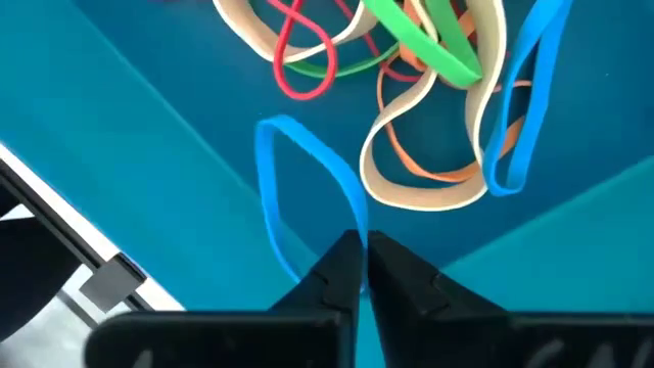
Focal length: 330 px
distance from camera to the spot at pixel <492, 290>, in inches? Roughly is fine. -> 5 inches
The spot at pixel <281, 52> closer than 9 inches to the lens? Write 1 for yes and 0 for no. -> 1
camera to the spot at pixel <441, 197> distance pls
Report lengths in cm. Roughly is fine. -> 14 centimeters
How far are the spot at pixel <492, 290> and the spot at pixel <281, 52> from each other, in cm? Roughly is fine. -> 12 centimeters
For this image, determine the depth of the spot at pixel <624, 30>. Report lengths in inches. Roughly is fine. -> 4 inches
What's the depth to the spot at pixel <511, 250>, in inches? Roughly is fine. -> 6 inches
